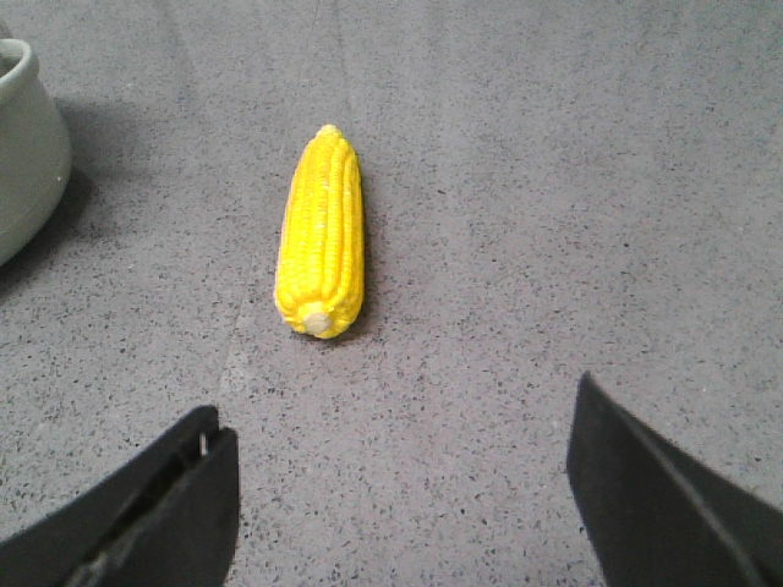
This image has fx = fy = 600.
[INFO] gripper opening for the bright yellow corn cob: 46 mm.
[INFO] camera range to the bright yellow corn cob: 313 mm.
